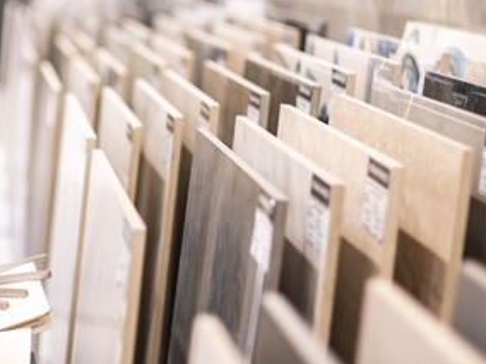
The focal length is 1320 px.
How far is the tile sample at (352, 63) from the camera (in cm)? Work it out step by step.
Edge pixels: (305, 49), (391, 78)
True size ≈ 15.7 cm
Size in pixels = sqrt((391 - 305)^2 + (78 - 49)^2) = 91 px
Distance = focal length * true size / size in pixels = 1320 * 15.7 / 91 = 227.7 cm
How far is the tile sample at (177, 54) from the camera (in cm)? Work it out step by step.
Edge pixels: (152, 39), (196, 76)
True size ≈ 13.1 cm
Size in pixels = sqrt((196 - 152)^2 + (76 - 39)^2) = 57 px
Distance = focal length * true size / size in pixels = 1320 * 13.1 / 57 = 303.4 cm
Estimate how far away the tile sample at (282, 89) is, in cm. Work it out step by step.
Edge pixels: (245, 59), (320, 117)
True size ≈ 16.2 cm
Size in pixels = sqrt((320 - 245)^2 + (117 - 59)^2) = 95 px
Distance = focal length * true size / size in pixels = 1320 * 16.2 / 95 = 225.1 cm
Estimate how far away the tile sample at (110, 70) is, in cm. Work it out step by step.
Edge pixels: (97, 48), (128, 97)
True size ≈ 13.7 cm
Size in pixels = sqrt((128 - 97)^2 + (97 - 48)^2) = 58 px
Distance = focal length * true size / size in pixels = 1320 * 13.7 / 58 = 311.8 cm
